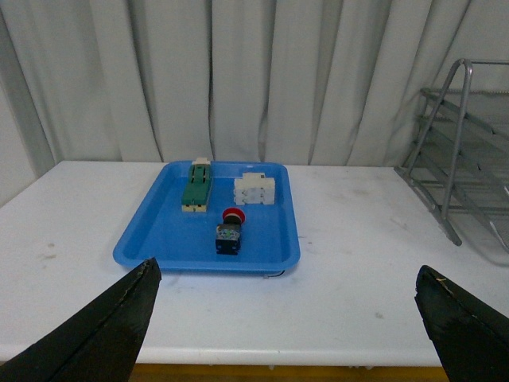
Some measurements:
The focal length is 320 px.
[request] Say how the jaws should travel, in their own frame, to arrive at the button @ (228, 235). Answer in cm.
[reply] 4.6 centimetres to the left / 21.6 centimetres down / 30.1 centimetres forward
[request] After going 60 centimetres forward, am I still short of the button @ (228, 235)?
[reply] No
